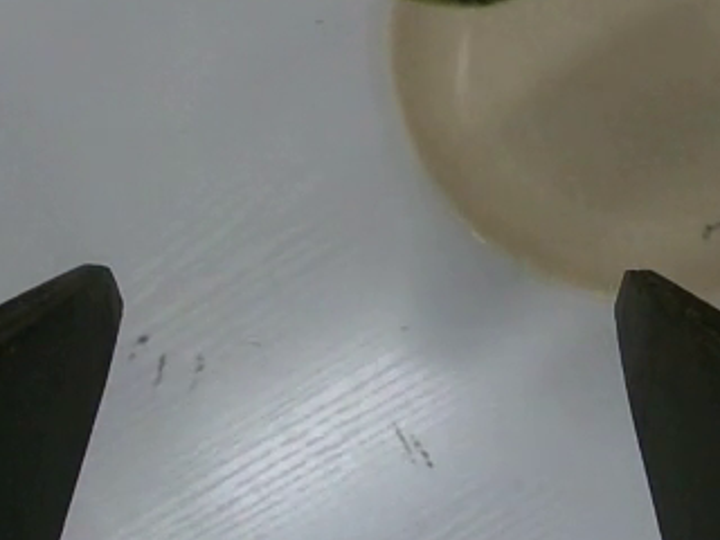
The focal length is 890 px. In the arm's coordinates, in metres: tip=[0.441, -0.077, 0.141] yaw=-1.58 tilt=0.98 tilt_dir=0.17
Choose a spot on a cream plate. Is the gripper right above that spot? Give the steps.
Cream plate: pixel (671, 14)
Going straight down, the gripper lands at: (487, 273)
Offset right in the image ~ 0.055 m
Offset up in the image ~ 0.076 m
Image right, in the arm's axes = (cos(yaw), sin(yaw)) = (cos(-1.58), sin(-1.58)) = (-0.009, -1.000)
Image up, in the arm's axes = (-sin(yaw), cos(yaw)) = (1.000, -0.009)
Move = offset right * image right + offset up * image up = 0.055 * (-0.009, -1.000) + 0.076 * (1.000, -0.009) = (0.076, -0.056) m
Goal = tip + move = (0.441, -0.077) + (0.076, -0.056) = (0.517, -0.133) m
Length of the move = sqrt(0.076**2 + (-0.056)**2) = 0.094 m
Lined up (within 0.02 m)? 0.094 >= 0.02, so no
